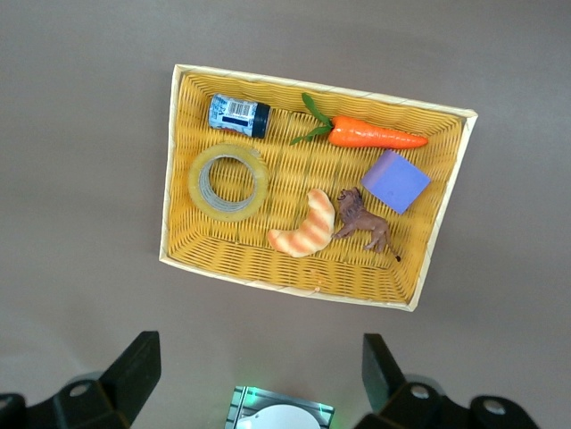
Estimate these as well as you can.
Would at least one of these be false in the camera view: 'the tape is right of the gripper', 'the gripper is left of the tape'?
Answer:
Yes.
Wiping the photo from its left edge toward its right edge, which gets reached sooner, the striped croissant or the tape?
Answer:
The tape.
